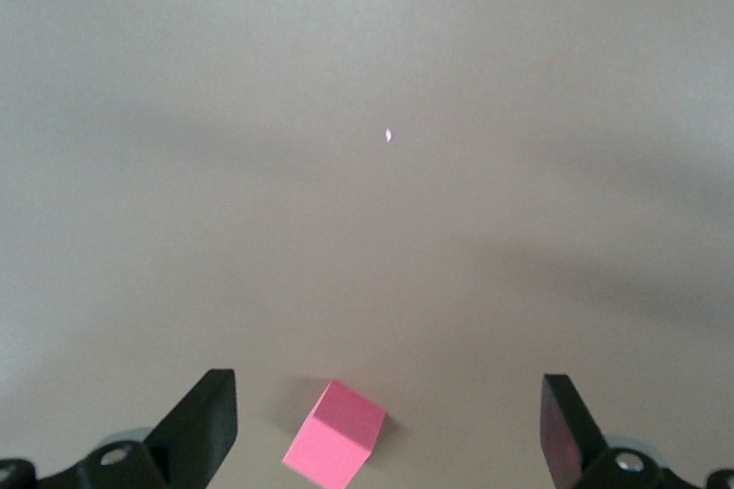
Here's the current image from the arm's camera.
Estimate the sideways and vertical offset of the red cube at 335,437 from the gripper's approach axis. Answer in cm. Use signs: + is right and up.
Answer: -6.4, -16.2
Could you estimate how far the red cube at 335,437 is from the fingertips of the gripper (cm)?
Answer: 31.8
